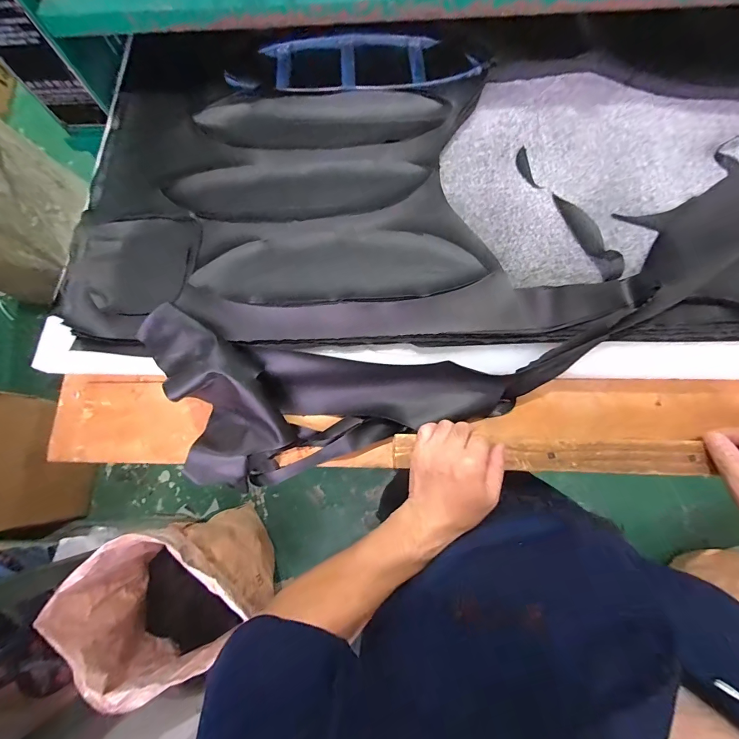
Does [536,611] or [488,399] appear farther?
[488,399]

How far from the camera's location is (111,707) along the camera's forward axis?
2.183 ft

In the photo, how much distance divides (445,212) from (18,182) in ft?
5.22

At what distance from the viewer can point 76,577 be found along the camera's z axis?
0.74 meters

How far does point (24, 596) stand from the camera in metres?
0.86

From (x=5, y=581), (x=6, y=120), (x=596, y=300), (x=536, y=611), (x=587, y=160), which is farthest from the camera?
(x=6, y=120)

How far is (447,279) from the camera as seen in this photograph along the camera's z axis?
433 millimetres

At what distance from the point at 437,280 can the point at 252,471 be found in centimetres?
32.5

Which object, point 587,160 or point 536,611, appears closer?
point 536,611

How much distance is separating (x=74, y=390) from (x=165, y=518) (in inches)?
45.28

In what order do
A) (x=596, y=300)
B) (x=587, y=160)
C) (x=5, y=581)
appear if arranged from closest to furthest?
1. (x=596, y=300)
2. (x=587, y=160)
3. (x=5, y=581)

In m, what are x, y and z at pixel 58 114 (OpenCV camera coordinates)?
(-0.491, -0.403, 0.573)

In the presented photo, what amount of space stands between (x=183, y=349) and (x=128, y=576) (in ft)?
2.85

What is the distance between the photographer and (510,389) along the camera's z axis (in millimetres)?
437

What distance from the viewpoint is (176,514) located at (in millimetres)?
1410

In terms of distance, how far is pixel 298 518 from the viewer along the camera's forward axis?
1.37 meters

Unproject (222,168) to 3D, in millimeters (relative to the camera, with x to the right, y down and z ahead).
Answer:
(-201, -274, 494)

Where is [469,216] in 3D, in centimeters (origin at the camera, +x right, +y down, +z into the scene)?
(13.7, -20.9, 49.4)

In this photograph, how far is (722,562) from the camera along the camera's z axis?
3.548ft

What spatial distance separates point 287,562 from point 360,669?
115.3 cm

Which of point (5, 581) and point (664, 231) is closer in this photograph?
point (664, 231)

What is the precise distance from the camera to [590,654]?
0.20 m

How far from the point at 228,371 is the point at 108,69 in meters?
0.57
